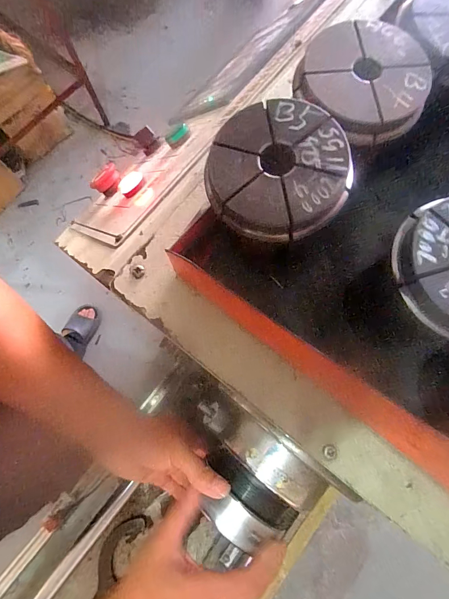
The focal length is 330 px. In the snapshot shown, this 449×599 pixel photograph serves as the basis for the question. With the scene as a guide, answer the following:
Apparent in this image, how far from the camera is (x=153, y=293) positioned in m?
0.256

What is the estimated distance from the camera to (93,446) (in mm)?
350

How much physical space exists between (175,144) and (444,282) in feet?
0.995

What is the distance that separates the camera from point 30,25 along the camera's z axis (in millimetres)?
1793

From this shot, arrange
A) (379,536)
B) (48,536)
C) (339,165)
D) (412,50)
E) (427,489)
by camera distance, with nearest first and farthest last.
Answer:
1. (339,165)
2. (412,50)
3. (427,489)
4. (48,536)
5. (379,536)

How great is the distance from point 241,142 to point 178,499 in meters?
0.354

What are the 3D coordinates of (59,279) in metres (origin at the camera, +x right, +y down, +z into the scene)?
(-0.722, -0.086, 1.460)

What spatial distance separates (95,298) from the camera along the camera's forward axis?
1.429 m

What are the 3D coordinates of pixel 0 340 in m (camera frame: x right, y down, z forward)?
(-0.205, 0.037, 0.306)

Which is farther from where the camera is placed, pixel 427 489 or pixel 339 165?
pixel 427 489

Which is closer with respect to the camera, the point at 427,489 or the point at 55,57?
the point at 427,489

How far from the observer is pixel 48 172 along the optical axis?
1531 millimetres

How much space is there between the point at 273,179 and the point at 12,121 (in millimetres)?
1570

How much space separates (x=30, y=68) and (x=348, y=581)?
210.5 cm

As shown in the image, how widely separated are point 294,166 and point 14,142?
5.389 feet

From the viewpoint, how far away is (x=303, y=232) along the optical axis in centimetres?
16.2

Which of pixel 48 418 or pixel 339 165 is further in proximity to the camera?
pixel 48 418

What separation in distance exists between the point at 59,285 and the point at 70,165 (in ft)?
1.906

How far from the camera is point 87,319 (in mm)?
1357

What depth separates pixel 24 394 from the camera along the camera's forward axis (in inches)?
12.93

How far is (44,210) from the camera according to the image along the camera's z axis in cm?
153.9

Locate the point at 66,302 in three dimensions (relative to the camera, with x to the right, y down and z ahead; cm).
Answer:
(-68.3, 1.1, 144.2)

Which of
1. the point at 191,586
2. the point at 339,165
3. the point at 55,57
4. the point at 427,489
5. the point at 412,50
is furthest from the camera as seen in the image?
the point at 55,57
